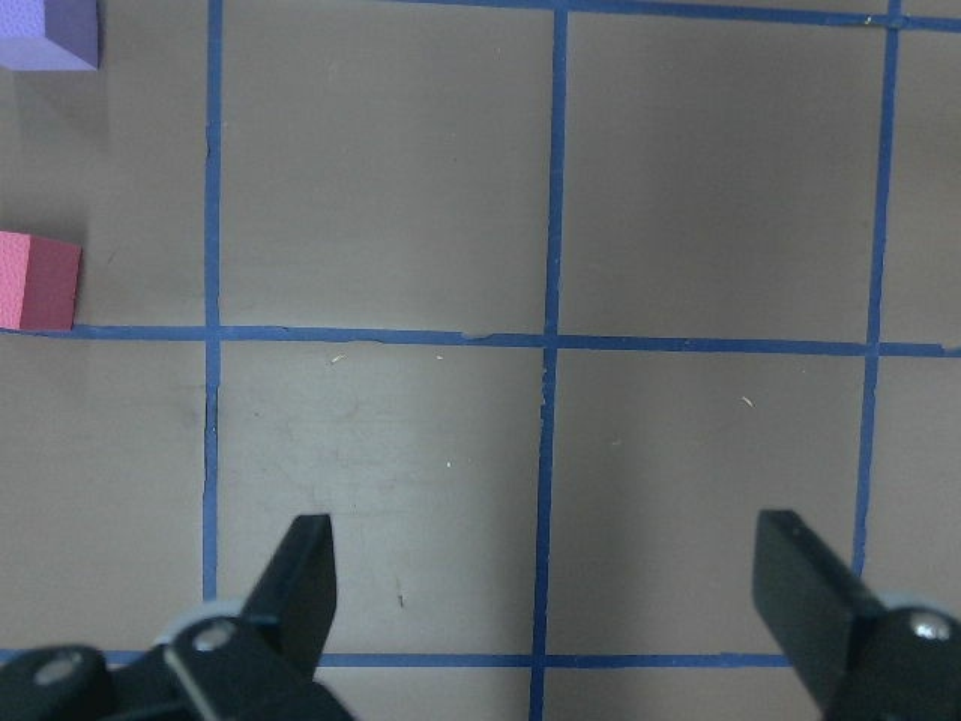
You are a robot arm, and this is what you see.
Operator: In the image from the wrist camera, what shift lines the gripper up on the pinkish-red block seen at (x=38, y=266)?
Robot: left by 30.5 cm, up by 3.7 cm
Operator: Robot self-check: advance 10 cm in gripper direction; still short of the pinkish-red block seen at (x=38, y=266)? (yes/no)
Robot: yes
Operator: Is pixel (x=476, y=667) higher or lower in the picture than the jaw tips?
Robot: lower
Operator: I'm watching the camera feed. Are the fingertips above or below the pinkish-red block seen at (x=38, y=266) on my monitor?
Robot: below
